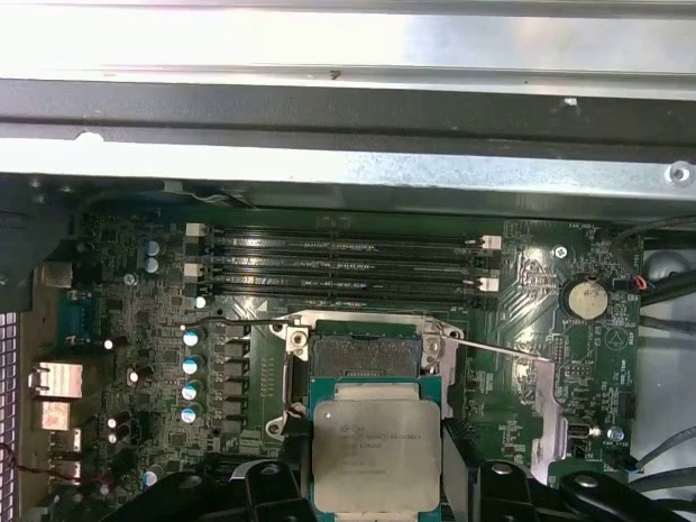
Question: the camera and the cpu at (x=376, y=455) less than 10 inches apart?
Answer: yes

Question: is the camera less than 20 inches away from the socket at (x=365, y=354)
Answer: yes

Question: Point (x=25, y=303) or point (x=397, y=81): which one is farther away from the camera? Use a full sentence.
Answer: When point (x=25, y=303) and point (x=397, y=81) are compared by camera distance, the farther is point (x=397, y=81).

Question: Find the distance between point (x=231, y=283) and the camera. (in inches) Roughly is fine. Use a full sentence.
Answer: Point (x=231, y=283) has a depth from the camera of 9 inches.

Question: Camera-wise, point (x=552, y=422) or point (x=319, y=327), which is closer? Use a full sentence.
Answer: Of point (x=552, y=422) and point (x=319, y=327), the one in front from the camera's view is point (x=552, y=422).

